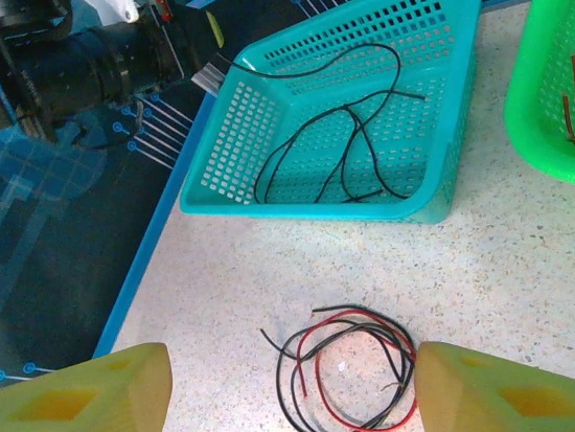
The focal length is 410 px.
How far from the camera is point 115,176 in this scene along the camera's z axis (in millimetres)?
764

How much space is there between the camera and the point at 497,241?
1.159ft

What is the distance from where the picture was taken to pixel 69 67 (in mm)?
289

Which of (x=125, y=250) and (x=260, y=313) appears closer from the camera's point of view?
(x=260, y=313)

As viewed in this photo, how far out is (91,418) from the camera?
0.203ft

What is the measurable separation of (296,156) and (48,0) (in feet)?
1.160

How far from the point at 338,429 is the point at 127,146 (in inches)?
24.50

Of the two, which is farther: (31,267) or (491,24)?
(31,267)

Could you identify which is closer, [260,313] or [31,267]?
[260,313]

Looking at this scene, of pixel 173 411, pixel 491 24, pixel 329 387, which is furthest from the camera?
pixel 173 411

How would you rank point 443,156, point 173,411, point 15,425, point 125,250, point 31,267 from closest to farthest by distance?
point 15,425, point 443,156, point 173,411, point 31,267, point 125,250

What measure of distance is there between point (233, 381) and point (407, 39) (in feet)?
1.461

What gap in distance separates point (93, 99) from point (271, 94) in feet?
1.112

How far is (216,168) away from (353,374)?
31.7cm

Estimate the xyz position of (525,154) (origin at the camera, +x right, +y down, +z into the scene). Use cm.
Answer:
(15.8, -4.1, 27.1)

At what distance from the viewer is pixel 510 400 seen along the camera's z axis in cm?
7.1

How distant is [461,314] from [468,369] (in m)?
0.302

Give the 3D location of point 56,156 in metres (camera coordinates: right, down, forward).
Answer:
(-0.394, -0.102, 0.691)

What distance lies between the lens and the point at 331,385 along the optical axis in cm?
40.2

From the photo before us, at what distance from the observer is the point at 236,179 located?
57.5cm

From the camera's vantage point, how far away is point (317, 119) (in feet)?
1.884

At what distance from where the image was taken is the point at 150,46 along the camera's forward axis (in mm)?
333

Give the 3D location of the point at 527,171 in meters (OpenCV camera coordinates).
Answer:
(0.212, -0.040, 0.360)
